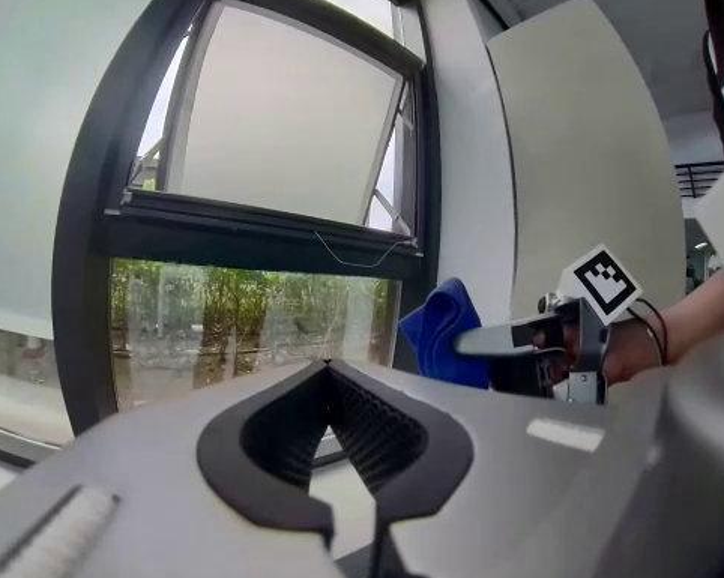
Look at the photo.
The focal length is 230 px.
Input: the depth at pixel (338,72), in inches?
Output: approx. 24.4 in
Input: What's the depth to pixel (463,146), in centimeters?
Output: approx. 65.1 cm
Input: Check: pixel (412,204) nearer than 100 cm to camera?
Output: yes
